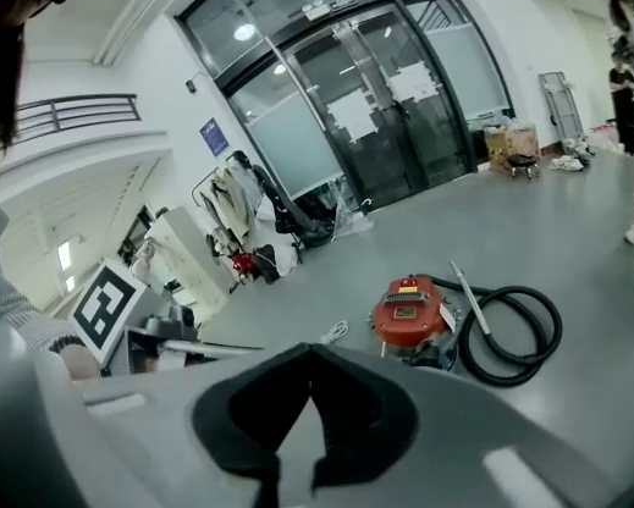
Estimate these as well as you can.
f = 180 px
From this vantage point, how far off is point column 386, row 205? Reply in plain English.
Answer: 2.46 m.
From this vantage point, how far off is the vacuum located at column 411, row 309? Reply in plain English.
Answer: Its depth is about 0.51 m.
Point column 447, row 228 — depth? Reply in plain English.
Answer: Roughly 1.38 m.
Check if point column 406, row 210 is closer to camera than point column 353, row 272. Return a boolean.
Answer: False
